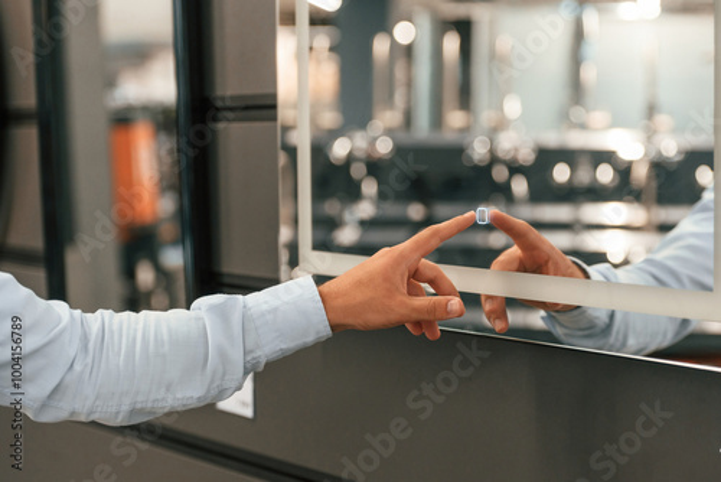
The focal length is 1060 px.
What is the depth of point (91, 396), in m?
1.037
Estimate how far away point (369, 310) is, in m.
1.017
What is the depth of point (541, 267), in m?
1.101
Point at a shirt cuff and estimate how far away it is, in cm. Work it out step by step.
Location: (283, 321)
Endpoints: (245, 354), (317, 292)
Span in the image = √((317 - 245)² + (354 - 292)²) = 95 px
Physical span ≈ 9.5 cm
Depth = focal length · physical span / span in the image = 1060 · 9.5 / 95 = 106.0 cm
